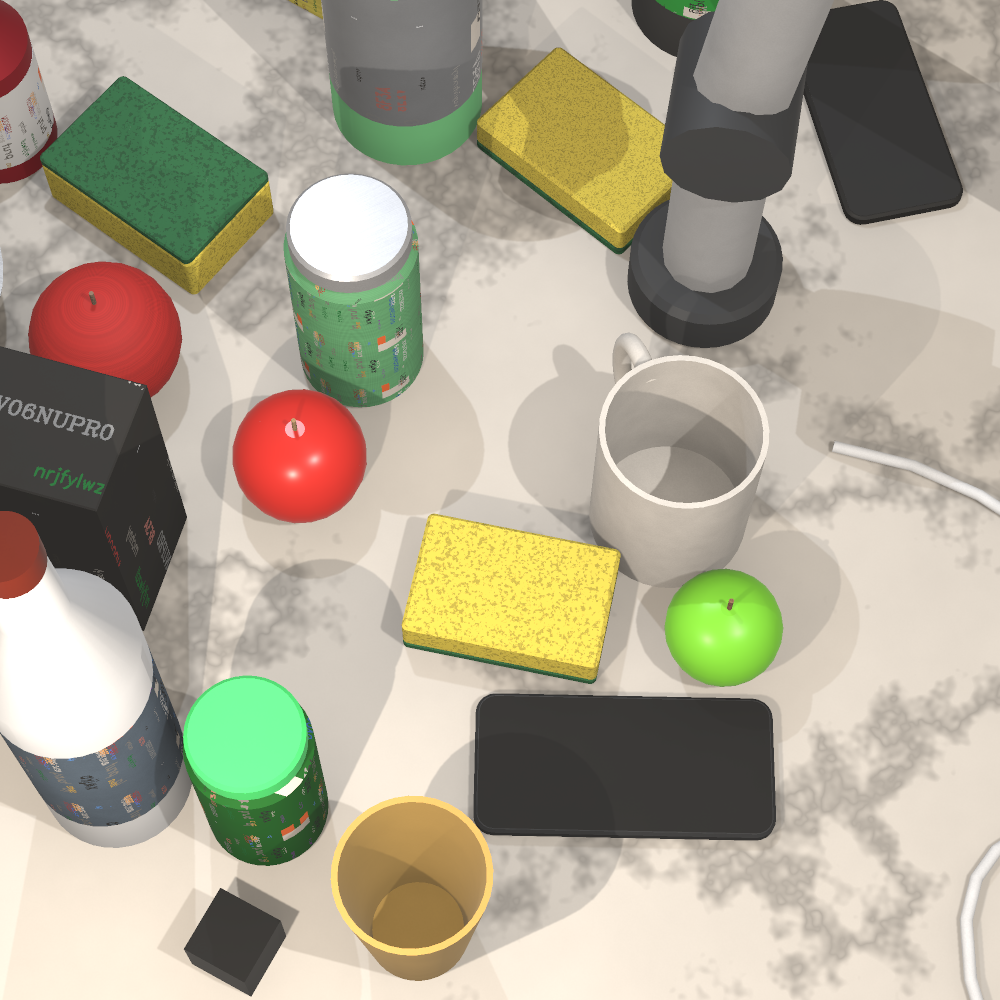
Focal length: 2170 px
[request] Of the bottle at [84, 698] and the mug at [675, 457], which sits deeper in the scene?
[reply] mug
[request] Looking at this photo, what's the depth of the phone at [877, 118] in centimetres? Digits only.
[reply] 126.8
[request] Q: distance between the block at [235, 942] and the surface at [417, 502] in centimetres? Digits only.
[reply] 26.2
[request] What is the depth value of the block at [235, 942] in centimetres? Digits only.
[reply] 104.2
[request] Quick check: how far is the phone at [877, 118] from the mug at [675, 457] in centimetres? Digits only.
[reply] 25.0
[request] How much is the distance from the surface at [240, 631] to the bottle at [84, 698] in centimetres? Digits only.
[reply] 22.9
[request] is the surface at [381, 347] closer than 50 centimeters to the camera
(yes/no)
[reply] No.
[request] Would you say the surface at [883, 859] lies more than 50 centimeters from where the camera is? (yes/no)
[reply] Yes.
